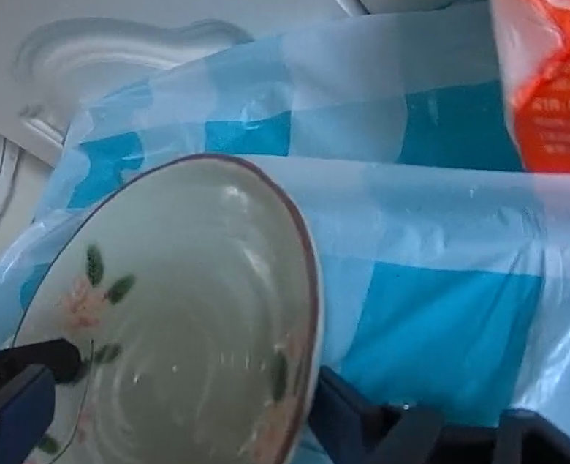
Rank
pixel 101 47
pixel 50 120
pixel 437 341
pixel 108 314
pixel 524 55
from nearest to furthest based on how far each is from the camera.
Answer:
pixel 524 55, pixel 437 341, pixel 108 314, pixel 101 47, pixel 50 120

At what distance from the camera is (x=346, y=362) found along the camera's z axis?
6.20 inches

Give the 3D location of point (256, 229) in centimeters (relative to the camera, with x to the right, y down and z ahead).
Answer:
(-0.8, -0.1, 16.5)

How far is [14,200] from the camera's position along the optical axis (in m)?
0.56

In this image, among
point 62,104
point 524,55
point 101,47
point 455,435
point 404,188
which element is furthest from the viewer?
point 62,104

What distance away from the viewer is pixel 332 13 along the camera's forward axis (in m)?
0.22

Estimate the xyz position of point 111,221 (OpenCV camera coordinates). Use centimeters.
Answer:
(-6.8, -0.4, 20.7)

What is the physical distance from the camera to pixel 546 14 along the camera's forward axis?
10.4cm

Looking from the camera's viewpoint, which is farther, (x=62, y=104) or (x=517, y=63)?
(x=62, y=104)

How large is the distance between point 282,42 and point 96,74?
5.72 inches

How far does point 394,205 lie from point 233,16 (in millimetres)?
128

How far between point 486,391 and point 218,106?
0.565 feet

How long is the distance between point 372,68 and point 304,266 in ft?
0.29

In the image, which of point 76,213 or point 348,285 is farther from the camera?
point 76,213

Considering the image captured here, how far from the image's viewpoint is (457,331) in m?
0.14

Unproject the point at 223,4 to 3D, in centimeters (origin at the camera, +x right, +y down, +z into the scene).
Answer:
(-2.5, -10.4, 23.5)

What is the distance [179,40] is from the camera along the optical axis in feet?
0.88

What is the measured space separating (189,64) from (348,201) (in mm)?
135

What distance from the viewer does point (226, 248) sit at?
0.564 ft

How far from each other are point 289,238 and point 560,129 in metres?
0.08

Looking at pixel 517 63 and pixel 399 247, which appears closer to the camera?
pixel 517 63

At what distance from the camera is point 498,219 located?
14.3 cm

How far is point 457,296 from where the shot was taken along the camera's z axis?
0.478 ft
